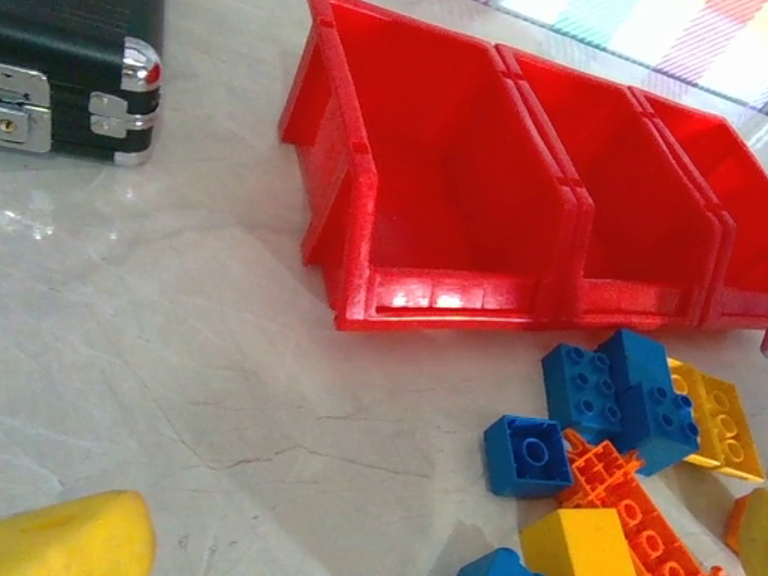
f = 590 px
Would going 10 inches forward take the gripper's fingertips beyond the small blue brick near x=578, y=387?
yes
Does the small blue brick near x=578, y=387 need to move down or up in the image so that it reaches the yellow cube near x=576, y=548?
down
Horizontally, does moving the gripper right lead toward the blue lego near x=526, y=455?
yes
Say left or right: where is the gripper relative to the yellow cube near x=576, y=548 in the picture?
left
The yellow cube near x=576, y=548 remains still. In the picture, must the blue lego near x=526, y=455 travel down or up to get to it?
down
which way should the gripper go, right or left, to give the small blue brick near x=578, y=387 more room?
left
